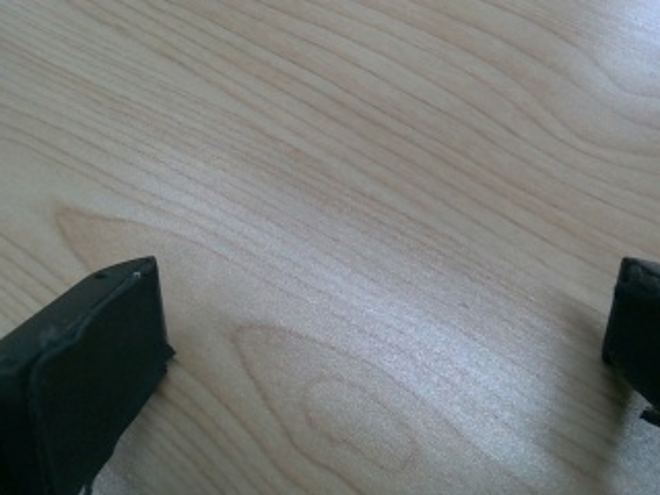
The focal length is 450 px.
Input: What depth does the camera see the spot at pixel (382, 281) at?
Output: Approximately 104 mm.
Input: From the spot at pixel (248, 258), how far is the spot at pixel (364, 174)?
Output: approx 37 mm
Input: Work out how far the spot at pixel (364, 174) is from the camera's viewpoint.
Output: Estimated at 117 mm.
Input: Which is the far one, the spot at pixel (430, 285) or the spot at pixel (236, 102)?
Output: Looks like the spot at pixel (236, 102).
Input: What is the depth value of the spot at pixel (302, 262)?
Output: The spot at pixel (302, 262) sits about 106 mm away.
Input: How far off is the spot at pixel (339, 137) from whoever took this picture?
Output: I'd say 122 mm.
